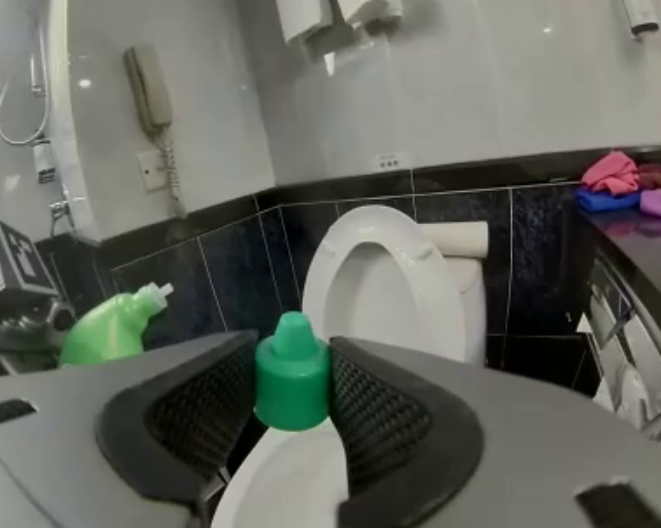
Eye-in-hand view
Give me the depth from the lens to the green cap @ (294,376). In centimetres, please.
10.5 cm
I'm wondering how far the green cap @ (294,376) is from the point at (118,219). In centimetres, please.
57.2 cm
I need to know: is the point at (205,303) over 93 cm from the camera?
no
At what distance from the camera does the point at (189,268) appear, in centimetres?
62.3 cm
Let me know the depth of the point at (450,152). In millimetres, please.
565 mm
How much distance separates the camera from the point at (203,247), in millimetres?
653 mm
